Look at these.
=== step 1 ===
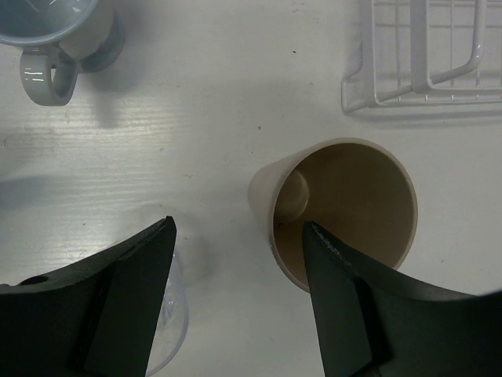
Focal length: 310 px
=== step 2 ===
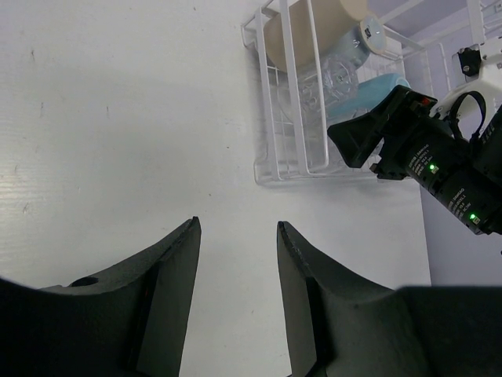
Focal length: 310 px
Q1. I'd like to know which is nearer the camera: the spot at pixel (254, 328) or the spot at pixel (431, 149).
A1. spot at pixel (431, 149)

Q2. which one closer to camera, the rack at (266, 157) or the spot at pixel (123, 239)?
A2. spot at pixel (123, 239)

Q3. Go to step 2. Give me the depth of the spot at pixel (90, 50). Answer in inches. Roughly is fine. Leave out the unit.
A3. 14

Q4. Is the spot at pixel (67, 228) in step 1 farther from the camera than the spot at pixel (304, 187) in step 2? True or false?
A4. false

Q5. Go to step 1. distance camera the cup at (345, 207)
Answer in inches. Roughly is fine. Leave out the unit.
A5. 9

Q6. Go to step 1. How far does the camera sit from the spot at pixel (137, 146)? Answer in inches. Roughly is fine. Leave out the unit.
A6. 10

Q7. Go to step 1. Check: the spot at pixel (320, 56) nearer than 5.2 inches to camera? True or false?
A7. false

